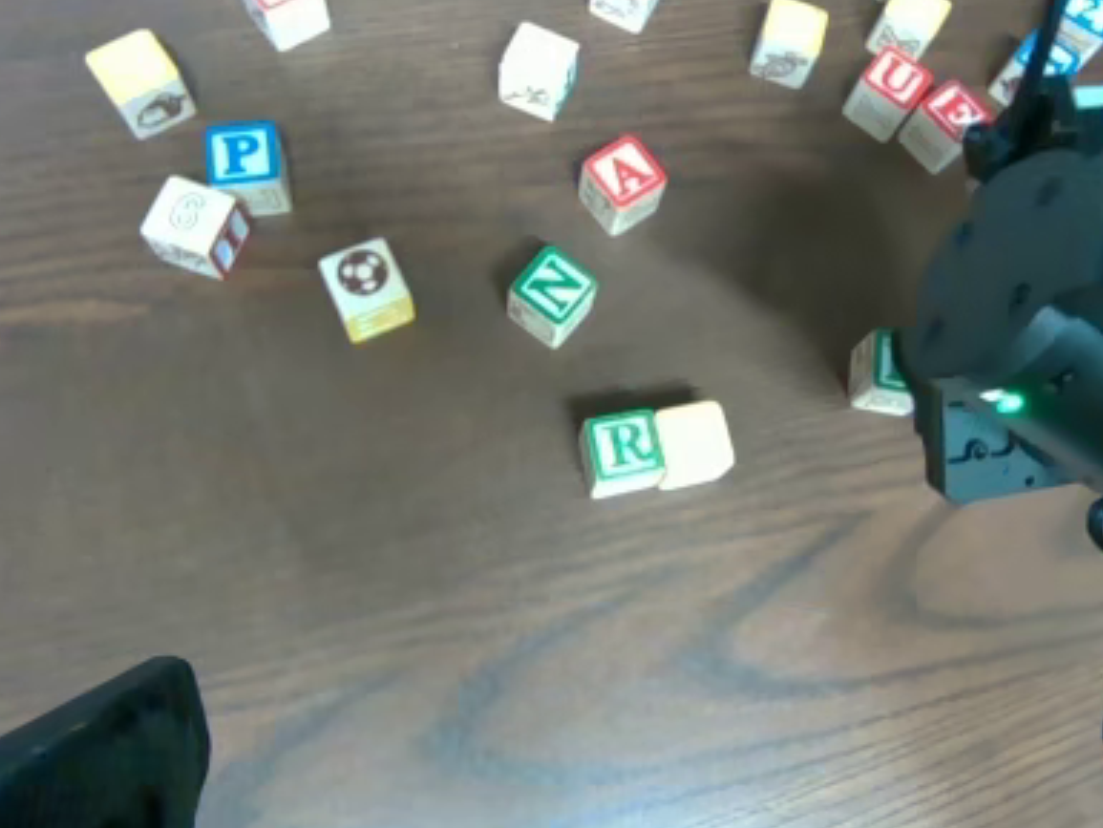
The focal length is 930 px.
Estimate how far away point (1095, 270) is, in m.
0.185
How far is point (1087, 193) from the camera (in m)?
0.202
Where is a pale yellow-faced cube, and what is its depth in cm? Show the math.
Position in the image: (130, 64)
Edge pixels: (115, 101), (174, 61)
Apparent size = √((174 − 115)² + (101 − 61)²) = 71 px
Physical size ≈ 3.1 cm
Depth = focal length × physical size / apparent size = 930 × 3.1 / 71 = 40.6 cm
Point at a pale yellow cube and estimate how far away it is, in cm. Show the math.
Position in the image: (689, 425)
Edge pixels: (686, 404), (699, 483)
Apparent size = √((699 − 686)² + (483 − 404)²) = 80 px
Physical size ≈ 3.4 cm
Depth = focal length × physical size / apparent size = 930 × 3.4 / 80 = 39.5 cm
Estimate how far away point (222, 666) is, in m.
0.369
